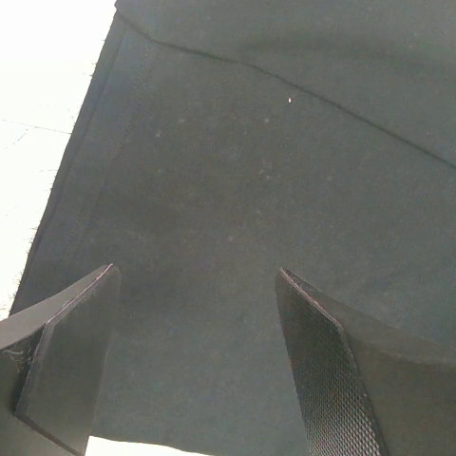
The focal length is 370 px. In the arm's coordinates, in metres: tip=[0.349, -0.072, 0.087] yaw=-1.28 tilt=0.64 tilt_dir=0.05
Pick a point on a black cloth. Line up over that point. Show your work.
Black cloth: pixel (322, 140)
Spot straight below the gripper: (174, 231)
Gap right in the image ~ 0.085 m
Gap up in the image ~ 0.052 m
Image right, in the arm's axes = (cos(yaw), sin(yaw)) = (cos(-1.28), sin(-1.28)) = (0.287, -0.958)
Image up, in the arm's axes = (-sin(yaw), cos(yaw)) = (0.958, 0.287)
Move = gap right * image right + gap up * image up = 0.085 * (0.287, -0.958) + 0.052 * (0.958, 0.287) = (0.074, -0.067) m
Goal = tip + move = (0.349, -0.072) + (0.074, -0.067) = (0.423, -0.139) m
Length of the move = sqrt(0.074**2 + (-0.067)**2) = 0.100 m
Lined up already (within 0.02 m)? 0.100 >= 0.02, so no
